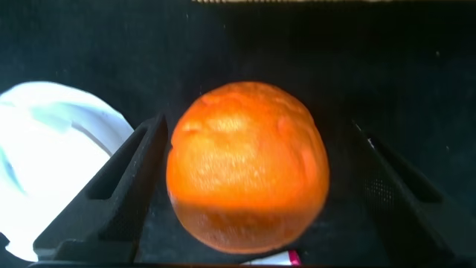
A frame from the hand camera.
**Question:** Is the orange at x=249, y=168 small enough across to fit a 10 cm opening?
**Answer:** yes

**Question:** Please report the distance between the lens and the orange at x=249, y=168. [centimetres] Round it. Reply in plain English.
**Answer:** In camera coordinates, the orange at x=249, y=168 has a depth of 8 cm.

